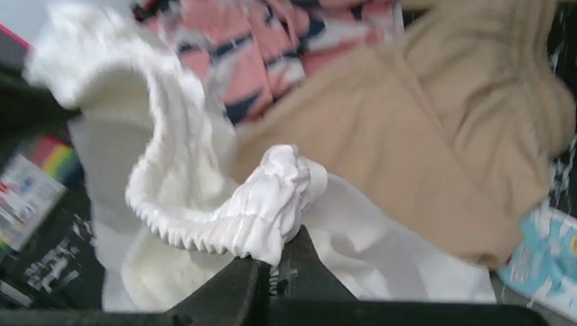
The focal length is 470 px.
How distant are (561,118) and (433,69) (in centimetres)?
12.3

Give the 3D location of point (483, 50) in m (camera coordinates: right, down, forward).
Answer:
(0.191, -0.110, 0.451)

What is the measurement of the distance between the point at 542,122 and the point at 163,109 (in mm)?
354

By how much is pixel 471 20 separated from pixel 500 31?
0.030 metres

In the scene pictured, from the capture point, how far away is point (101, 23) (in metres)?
0.227

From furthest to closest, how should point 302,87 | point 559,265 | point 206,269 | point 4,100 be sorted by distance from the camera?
1. point 302,87
2. point 559,265
3. point 4,100
4. point 206,269

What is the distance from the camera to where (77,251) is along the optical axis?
21.11 inches

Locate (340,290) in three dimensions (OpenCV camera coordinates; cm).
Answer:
(1.0, 2.4, 8.7)

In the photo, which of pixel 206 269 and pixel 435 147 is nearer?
pixel 206 269

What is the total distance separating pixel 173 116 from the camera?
0.621 ft

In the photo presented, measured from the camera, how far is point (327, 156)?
1.462 ft

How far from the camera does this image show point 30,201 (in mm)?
576

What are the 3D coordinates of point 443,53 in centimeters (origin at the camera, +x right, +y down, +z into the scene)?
(15.2, -10.8, 45.5)

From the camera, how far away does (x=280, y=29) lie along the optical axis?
1.748 feet

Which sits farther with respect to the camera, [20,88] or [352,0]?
[352,0]

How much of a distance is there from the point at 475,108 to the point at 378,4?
0.611 ft

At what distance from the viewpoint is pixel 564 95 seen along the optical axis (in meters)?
0.416

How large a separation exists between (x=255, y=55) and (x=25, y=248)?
358 mm

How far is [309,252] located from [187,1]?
507 millimetres

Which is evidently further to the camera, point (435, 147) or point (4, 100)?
point (435, 147)

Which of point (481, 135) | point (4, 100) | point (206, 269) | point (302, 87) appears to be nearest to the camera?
point (206, 269)

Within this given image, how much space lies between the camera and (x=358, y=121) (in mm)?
450

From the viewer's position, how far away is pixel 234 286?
90mm
